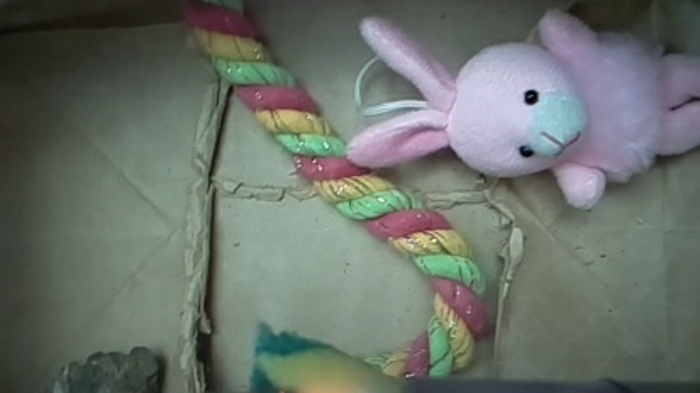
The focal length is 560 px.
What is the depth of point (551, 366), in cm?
19.1
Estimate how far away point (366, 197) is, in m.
0.187
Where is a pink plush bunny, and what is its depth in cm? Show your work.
Location: (580, 104)
Endpoints: (527, 173), (558, 10)
Span in the image = sqrt((558 - 527)^2 + (173 - 10)^2) = 166 px
Physical span ≈ 5.0 cm
Distance = focal length * physical span / span in the image = 560 * 5.0 / 166 = 16.9 cm
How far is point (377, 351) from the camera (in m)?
0.201
